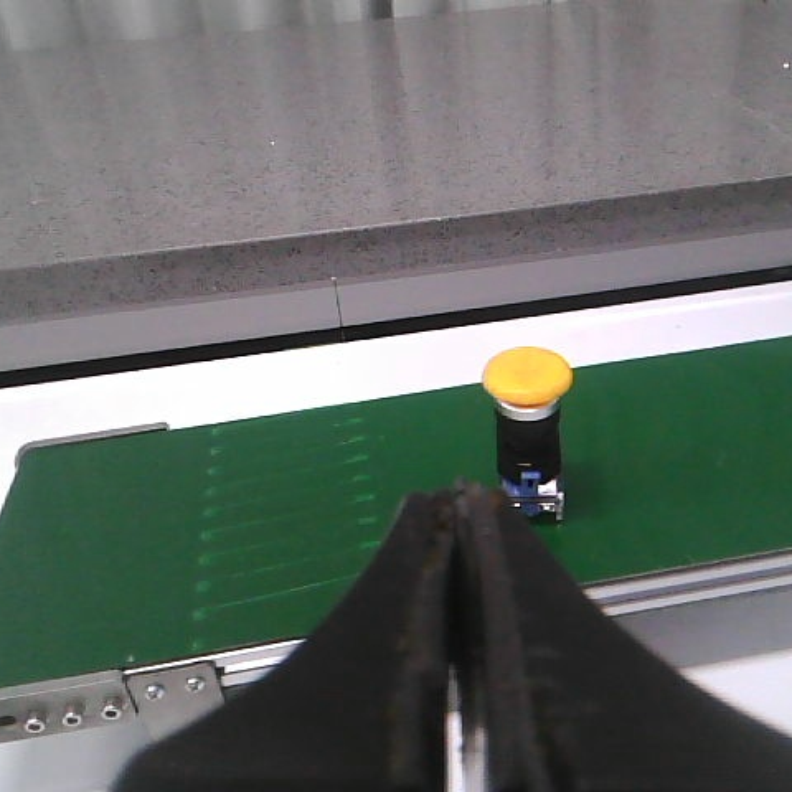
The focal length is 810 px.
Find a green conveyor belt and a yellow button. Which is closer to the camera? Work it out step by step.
Green conveyor belt: pixel (164, 545), depth ≈ 37.2 cm
Yellow button: pixel (523, 375), depth ≈ 32.9 cm
Depths: 32.9 < 37.2
Closer to the camera: yellow button
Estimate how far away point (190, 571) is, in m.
0.358
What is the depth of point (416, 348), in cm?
61.0
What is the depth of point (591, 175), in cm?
61.6
